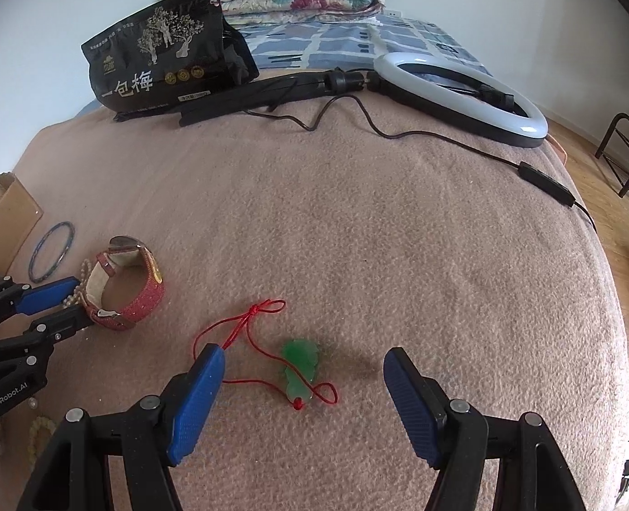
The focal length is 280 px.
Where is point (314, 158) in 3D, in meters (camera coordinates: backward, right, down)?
(-0.212, 0.000, -0.077)

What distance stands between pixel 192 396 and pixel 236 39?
0.328 metres

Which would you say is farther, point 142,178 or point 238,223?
point 142,178

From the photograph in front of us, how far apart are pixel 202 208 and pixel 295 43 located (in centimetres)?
54.8

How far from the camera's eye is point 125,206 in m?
0.198

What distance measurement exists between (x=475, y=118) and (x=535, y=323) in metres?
0.204

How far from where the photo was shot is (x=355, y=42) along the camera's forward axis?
1.635 feet

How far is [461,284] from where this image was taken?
0.146m

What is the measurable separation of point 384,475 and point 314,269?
0.114m

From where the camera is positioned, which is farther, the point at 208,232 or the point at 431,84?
the point at 431,84

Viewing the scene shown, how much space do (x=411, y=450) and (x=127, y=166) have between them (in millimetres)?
330

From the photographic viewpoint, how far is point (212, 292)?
14.8cm

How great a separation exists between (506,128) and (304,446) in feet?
1.051

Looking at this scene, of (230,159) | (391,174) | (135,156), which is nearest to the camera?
(391,174)

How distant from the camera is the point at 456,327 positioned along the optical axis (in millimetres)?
131

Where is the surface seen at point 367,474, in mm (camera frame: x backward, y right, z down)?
(-95, 25, 97)

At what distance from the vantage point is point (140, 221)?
0.185 m

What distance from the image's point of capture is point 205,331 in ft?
0.444

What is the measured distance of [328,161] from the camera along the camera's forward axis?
0.209 meters

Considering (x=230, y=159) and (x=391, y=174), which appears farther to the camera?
(x=230, y=159)

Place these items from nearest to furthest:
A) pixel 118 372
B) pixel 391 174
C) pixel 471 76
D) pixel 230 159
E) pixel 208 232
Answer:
1. pixel 118 372
2. pixel 208 232
3. pixel 391 174
4. pixel 230 159
5. pixel 471 76

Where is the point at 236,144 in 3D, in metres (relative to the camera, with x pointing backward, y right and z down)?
(-0.230, -0.068, -0.100)

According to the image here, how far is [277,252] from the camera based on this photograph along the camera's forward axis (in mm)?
162
